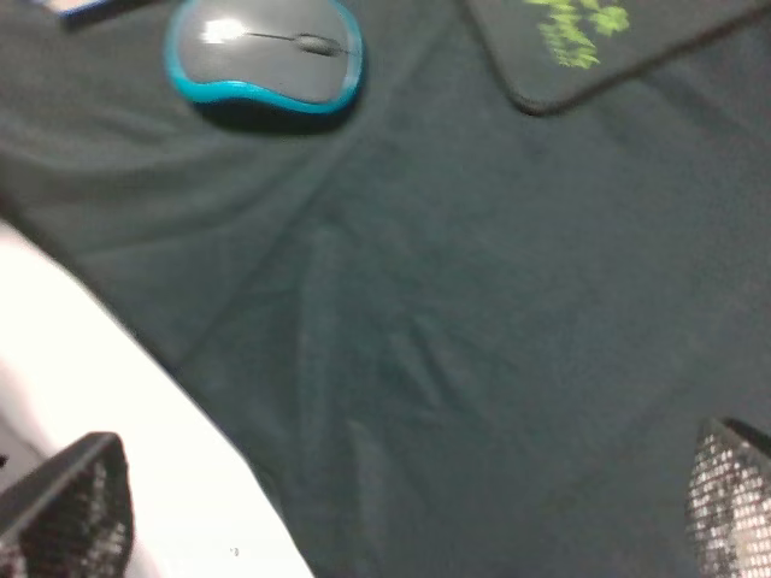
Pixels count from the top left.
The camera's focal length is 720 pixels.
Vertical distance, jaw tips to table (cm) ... 24.6
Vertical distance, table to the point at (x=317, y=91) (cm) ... 2.1
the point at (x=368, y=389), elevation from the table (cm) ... 0.0
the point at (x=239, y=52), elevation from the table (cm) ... 3.0
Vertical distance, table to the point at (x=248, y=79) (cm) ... 3.0
